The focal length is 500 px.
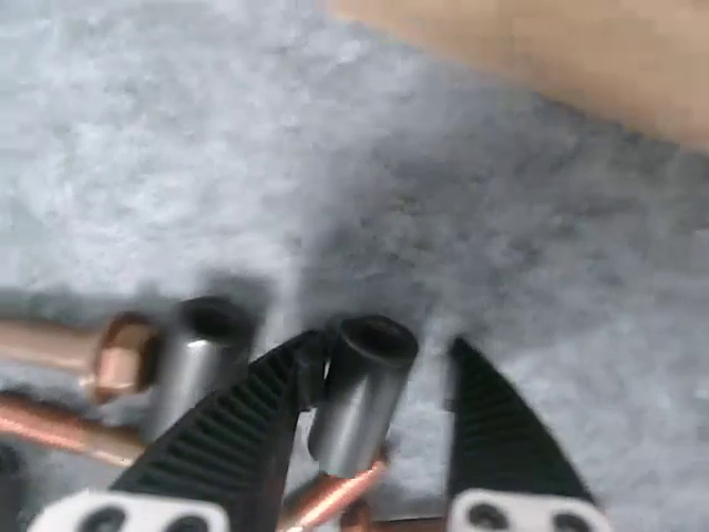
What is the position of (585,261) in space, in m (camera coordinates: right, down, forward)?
(0.052, 0.000, 0.112)

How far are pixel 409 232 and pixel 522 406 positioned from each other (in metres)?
0.042

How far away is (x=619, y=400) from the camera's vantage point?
12.5 centimetres

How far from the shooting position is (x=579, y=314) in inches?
4.61

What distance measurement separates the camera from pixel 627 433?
12.8 centimetres

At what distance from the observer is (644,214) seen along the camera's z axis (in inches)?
4.21

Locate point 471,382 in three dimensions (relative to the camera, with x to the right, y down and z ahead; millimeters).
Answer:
(26, 26, 106)

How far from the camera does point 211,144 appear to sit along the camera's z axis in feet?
0.348

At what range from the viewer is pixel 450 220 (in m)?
0.110

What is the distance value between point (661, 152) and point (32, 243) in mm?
139

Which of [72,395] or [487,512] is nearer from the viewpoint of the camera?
[487,512]

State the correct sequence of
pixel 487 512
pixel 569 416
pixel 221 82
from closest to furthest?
pixel 487 512, pixel 221 82, pixel 569 416

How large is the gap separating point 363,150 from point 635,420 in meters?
0.096

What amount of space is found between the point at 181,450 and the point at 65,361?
47 millimetres

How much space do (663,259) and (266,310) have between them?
90 millimetres

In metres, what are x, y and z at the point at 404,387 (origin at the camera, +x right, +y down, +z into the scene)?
(0.013, 0.030, 0.119)

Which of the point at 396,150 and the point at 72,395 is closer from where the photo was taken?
the point at 396,150

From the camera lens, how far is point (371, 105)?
0.102 meters

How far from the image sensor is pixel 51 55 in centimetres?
10.1

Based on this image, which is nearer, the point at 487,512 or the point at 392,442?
the point at 487,512

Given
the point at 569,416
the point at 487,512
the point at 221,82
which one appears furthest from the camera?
the point at 569,416

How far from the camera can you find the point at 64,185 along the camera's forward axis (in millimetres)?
112

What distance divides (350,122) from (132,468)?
75 millimetres
